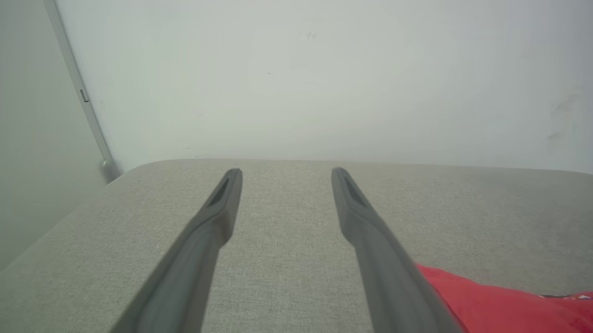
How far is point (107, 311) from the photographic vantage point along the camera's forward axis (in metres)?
0.207

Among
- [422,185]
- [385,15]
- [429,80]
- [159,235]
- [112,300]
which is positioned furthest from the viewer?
[429,80]

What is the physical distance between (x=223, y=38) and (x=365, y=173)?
1.581ft

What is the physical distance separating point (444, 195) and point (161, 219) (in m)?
0.441

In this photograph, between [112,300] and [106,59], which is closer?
[112,300]

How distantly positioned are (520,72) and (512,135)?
0.605 feet

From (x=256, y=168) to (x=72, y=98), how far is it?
0.597 meters

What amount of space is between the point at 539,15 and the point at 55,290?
1025 mm

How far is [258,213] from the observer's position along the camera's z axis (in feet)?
1.077

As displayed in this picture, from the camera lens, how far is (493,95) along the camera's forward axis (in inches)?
23.55

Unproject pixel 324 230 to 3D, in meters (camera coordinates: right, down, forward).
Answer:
(0.039, 0.096, 0.298)

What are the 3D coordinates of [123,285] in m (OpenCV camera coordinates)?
(-0.179, 0.134, 0.230)

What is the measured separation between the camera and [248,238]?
285 mm

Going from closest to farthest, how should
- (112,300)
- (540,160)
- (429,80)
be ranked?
1. (112,300)
2. (429,80)
3. (540,160)

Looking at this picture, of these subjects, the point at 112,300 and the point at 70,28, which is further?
the point at 70,28

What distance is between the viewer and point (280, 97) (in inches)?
24.96

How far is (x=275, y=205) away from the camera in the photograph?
1.130ft

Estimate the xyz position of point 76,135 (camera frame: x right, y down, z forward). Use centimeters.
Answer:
(-63.1, -6.5, 63.5)

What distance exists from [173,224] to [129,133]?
573 millimetres

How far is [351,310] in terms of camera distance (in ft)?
0.689

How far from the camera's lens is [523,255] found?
0.846ft

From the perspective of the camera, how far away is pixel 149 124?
2.294 ft

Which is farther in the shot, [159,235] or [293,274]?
[159,235]
